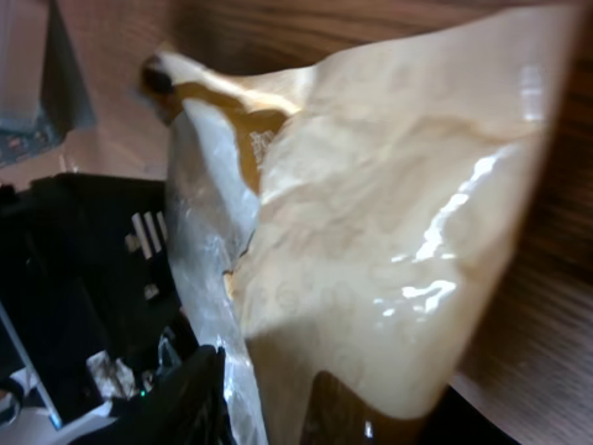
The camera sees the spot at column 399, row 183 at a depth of 10 cm.
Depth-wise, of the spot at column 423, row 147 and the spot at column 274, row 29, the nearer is the spot at column 423, row 147.
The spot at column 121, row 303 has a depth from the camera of 15 cm.
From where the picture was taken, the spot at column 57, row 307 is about 13 cm away.
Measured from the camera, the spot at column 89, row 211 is 14 cm away.
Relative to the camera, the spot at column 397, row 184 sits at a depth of 10 cm.
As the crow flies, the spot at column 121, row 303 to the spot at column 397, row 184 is 11 cm.
